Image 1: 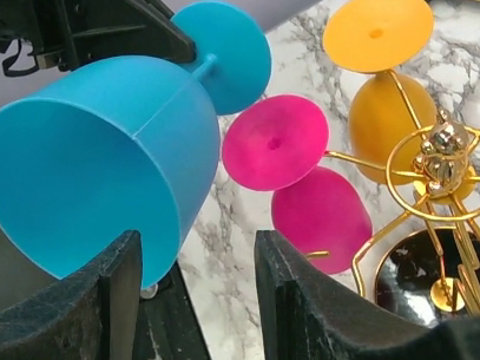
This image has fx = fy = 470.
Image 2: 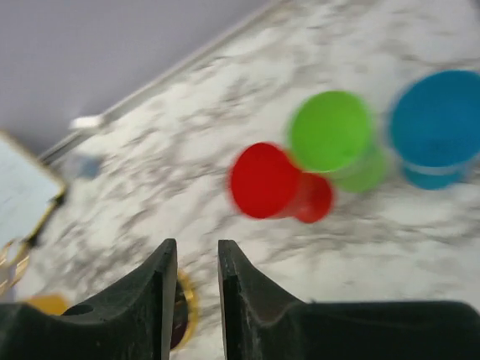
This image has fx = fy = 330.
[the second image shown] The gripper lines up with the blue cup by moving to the right.
